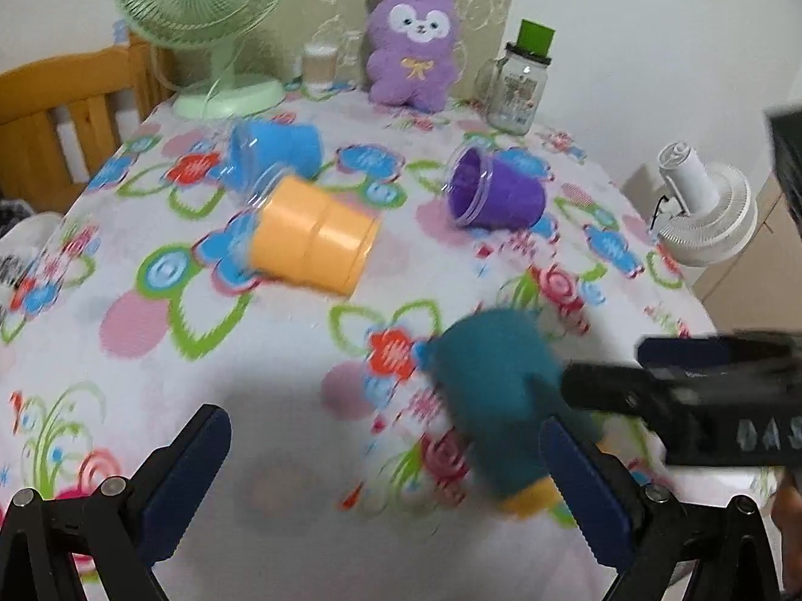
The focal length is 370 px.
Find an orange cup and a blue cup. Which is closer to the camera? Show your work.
Orange cup: pixel (310, 240), depth ≈ 21.7 cm
Blue cup: pixel (262, 150), depth ≈ 27.4 cm
Compare the depths: 21.7 < 27.4
Closer to the camera: orange cup
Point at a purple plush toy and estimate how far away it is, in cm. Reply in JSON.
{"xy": [414, 27], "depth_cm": 43.1}
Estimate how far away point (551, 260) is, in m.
0.320
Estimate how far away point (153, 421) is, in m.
0.176
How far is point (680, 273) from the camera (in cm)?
36.1
